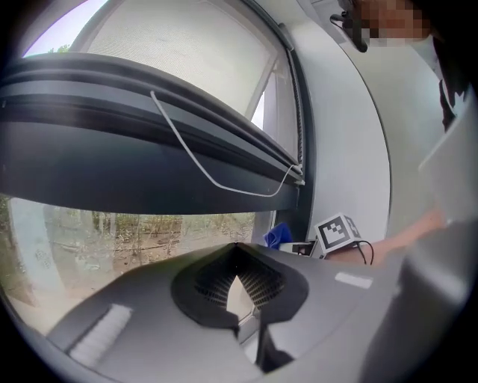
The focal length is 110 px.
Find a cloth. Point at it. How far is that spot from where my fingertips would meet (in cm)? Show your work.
Where the fingertips would meet: at (244, 241), depth ~ 11.0 cm
Cloth: at (275, 236), depth ~ 29.4 cm
Forward = object depth - fingertip depth = 29.4 - 11.0 = 18.4 cm
Right of the fingertips ~ 10.1 cm
Down from the fingertips ~ 7.8 cm
Total distance = sqrt(forward**2 + right**2 + down**2) = sqrt(18.4**2 + 10.1**2 + 7.8**2) = 22.4 cm
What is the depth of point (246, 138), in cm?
14.4
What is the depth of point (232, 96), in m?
0.40
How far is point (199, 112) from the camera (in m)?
0.10
